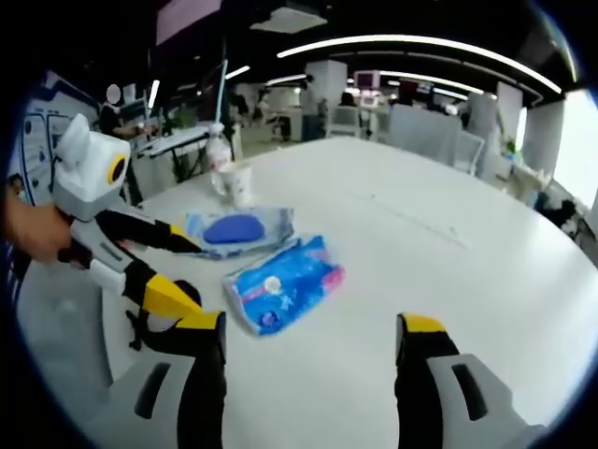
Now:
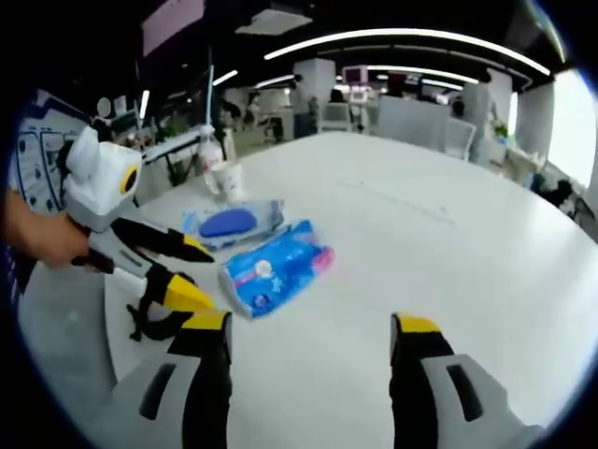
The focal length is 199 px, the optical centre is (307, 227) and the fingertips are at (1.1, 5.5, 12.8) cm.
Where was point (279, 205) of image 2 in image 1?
[289, 214]
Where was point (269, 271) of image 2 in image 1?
[278, 288]
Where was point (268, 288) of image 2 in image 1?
[276, 305]
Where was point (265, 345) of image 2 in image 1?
[273, 364]
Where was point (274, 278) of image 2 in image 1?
[283, 295]
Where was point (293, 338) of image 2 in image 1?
[301, 358]
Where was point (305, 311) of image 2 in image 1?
[313, 331]
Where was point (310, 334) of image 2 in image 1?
[319, 355]
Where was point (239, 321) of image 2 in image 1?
[245, 336]
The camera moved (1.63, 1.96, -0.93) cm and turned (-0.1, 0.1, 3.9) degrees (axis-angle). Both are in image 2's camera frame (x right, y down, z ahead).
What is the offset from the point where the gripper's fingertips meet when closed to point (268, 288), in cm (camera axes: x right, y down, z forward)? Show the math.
In image 1: (276, 305)
Lens distortion: too large to triangulate
Depth ~ 21.9 cm
Right of the camera ~ -4.5 cm
Down from the camera ~ 7.0 cm
Offset = (right, down, depth) - fingertips = (-4.5, 7.0, 21.9) - (1.1, 5.5, 12.8) = (-5.6, 1.5, 9.1) cm
If I closed now, would that point be between the fingertips? no
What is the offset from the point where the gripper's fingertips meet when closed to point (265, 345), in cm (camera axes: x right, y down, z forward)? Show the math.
In image 1: (273, 364)
Lens distortion: too large to triangulate
Depth ~ 17.3 cm
Right of the camera ~ -4.3 cm
Down from the camera ~ 12.0 cm
Offset = (right, down, depth) - fingertips = (-4.3, 12.0, 17.3) - (1.1, 5.5, 12.8) = (-5.4, 6.5, 4.5) cm
If I closed now, would that point be between the fingertips? no
